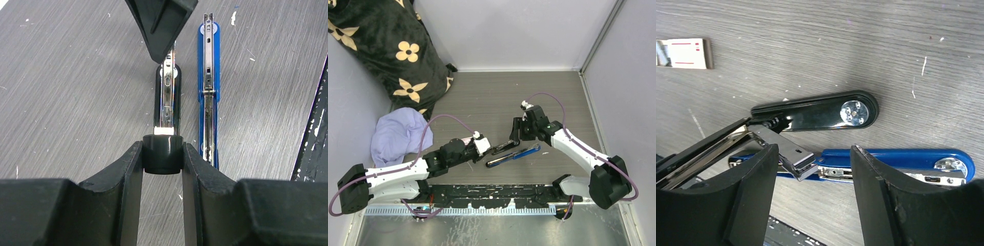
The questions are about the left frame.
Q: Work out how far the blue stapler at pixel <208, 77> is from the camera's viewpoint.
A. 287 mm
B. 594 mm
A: A
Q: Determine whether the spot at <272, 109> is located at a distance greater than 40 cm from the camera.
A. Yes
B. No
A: B
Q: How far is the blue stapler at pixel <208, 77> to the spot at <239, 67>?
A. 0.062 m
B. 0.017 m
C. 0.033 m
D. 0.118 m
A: A
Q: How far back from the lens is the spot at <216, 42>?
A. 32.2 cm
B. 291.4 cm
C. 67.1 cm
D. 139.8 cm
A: A
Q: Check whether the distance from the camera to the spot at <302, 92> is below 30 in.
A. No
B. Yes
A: B
